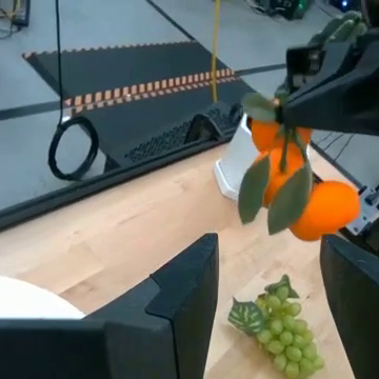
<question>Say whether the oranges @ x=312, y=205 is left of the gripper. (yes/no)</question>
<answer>No.</answer>
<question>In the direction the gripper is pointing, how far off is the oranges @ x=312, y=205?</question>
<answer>Roughly 3.4 in.</answer>
